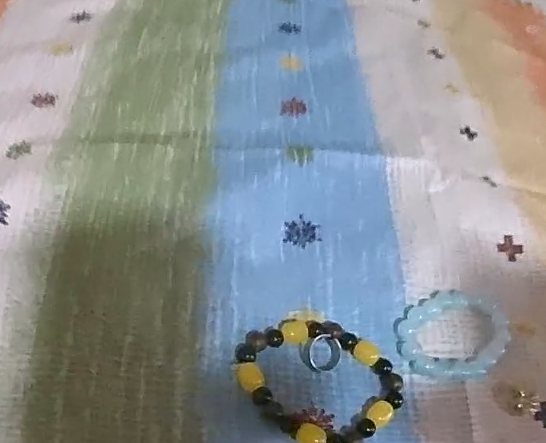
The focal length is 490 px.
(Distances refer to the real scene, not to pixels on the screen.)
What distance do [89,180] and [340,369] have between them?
0.19m

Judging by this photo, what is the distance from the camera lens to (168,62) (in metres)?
0.38

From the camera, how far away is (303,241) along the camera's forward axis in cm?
28.9

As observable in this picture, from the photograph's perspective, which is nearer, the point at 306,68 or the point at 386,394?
the point at 386,394

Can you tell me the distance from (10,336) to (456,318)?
249 mm

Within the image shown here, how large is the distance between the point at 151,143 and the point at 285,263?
125 millimetres

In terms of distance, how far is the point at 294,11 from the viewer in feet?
1.48

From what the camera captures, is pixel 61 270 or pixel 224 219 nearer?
pixel 61 270

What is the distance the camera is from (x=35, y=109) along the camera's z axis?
32.8 cm

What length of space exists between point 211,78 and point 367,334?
0.748 ft

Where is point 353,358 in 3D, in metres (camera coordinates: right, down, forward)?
(0.042, 0.071, 0.248)

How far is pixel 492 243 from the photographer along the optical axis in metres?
0.31

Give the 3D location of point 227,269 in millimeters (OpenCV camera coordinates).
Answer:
(-25, 26, 270)

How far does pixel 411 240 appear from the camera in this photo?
0.984ft

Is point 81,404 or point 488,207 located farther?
point 488,207

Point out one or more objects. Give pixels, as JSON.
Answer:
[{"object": "small silver ring", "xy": [319, 356]}, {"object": "light blue bead bracelet", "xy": [449, 370]}, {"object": "yellow-and-dark bead bracelet", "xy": [310, 440]}]

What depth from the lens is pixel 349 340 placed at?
25.3 centimetres

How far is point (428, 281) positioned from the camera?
0.28 m
